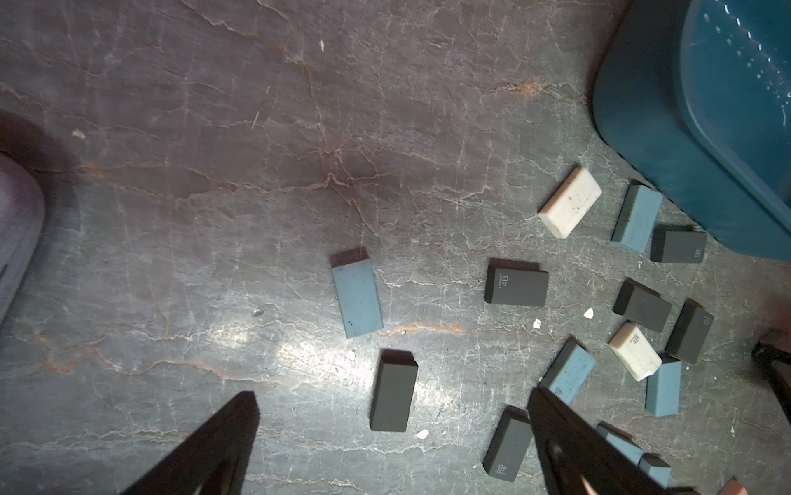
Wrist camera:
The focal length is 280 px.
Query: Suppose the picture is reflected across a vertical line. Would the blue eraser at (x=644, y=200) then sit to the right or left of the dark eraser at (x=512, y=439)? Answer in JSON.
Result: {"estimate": "left"}
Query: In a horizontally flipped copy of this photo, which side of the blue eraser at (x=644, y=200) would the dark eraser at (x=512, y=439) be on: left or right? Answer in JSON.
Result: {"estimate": "right"}
